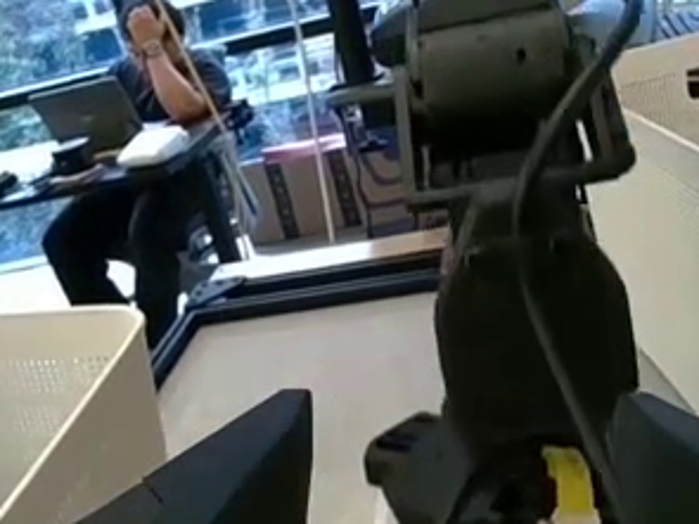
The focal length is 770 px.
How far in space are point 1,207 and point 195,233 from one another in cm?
59.9

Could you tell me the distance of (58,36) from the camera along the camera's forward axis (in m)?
3.462

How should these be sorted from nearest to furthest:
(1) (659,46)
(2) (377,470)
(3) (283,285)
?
1. (2) (377,470)
2. (1) (659,46)
3. (3) (283,285)

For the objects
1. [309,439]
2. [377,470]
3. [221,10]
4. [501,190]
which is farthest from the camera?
[221,10]

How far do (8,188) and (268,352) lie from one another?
5.886 feet

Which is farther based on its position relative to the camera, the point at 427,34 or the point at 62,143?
the point at 62,143

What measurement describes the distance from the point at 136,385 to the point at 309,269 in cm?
55.5

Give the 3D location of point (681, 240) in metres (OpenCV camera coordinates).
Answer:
(0.191, -0.012, 0.434)

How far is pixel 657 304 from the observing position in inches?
20.68

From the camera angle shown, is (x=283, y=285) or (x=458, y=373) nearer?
(x=458, y=373)

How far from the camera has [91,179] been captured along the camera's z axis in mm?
2104

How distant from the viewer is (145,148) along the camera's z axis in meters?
2.196

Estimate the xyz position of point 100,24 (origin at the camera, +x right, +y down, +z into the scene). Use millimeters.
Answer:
(-1081, -1029, 3440)

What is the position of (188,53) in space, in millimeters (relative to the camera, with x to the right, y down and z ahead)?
(-520, -674, 2550)

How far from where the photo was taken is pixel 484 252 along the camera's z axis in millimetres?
234

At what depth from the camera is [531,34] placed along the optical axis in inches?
10.27

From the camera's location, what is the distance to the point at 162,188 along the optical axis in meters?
2.442

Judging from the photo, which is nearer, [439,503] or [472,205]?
[472,205]

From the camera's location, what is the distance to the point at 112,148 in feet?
7.693

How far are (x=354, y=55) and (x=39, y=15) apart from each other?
9.479 feet

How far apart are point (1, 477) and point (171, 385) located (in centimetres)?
33.3

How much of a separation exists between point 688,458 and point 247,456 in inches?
1.87

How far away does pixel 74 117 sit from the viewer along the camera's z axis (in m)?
2.328
